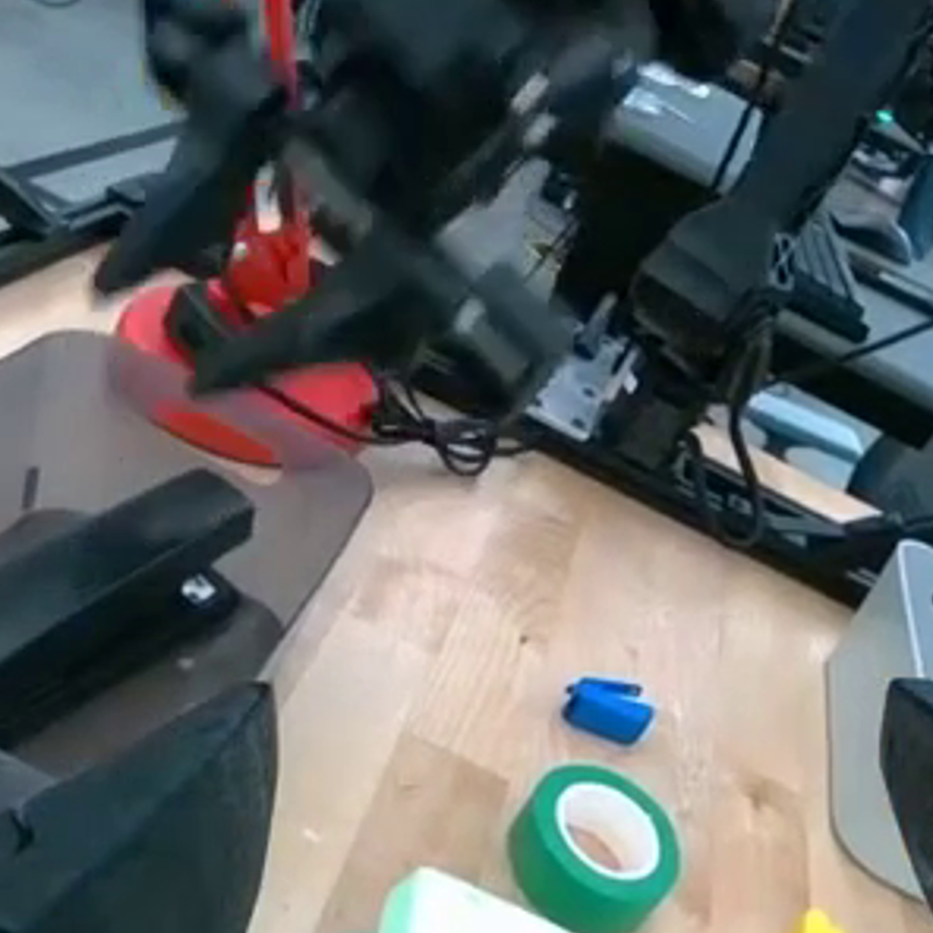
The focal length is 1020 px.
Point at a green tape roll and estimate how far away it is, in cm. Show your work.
Pixel: (594, 855)
Endpoints: (525, 809), (663, 897)
Size in the image = √((663 − 525)² + (897 − 809)²) = 164 px
True size ≈ 5.8 cm
Distance = focal length × true size / size in the image = 1020 × 5.8 / 164 = 36.1 cm
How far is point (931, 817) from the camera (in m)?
0.096
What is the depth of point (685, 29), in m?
0.366
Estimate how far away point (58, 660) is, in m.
0.321
